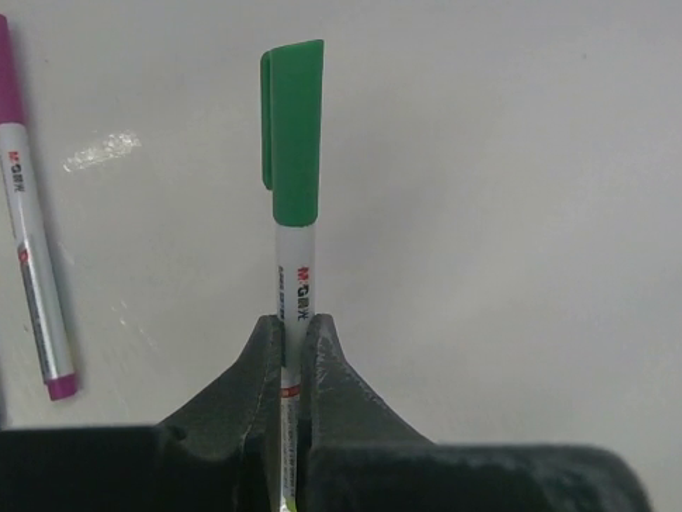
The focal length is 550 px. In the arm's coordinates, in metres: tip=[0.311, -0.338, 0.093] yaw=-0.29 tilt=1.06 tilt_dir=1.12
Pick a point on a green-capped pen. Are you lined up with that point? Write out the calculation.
Green-capped pen: pixel (296, 262)
Spot straight below the gripper: (254, 335)
Offset right in the image ≈ -0.006 m, ignoring height (the point only appears right of the landing spot because of the viewpoint)
Offset up in the image ≈ 0.015 m
Image right, in the arm's axes = (cos(yaw), sin(yaw)) = (cos(-0.29), sin(-0.29)) = (0.958, -0.286)
Image up, in the arm's axes = (-sin(yaw), cos(yaw)) = (0.286, 0.958)
Move = offset right × image right + offset up × image up = -0.006 × (0.958, -0.286) + 0.015 × (0.286, 0.958) = (-0.001, 0.016) m
Target = tip + move = (0.311, -0.338) + (-0.001, 0.016) = (0.310, -0.322) m
Distance to move = √((-0.001)² + 0.016²) = 0.016 m
Lined up (within 0.02 m)? 0.016 < 0.02, so yes
